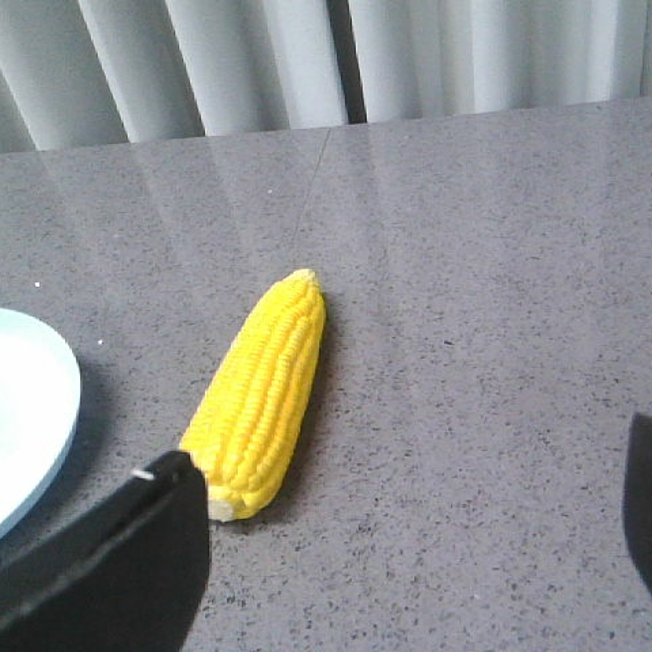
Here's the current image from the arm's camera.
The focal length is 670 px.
To nudge the corn with the gripper, which way should the gripper head, right or left, from the camera's view?
Left
To close the horizontal gap between the corn and the gripper by moving only the gripper, should it be shifted right or left?
Left
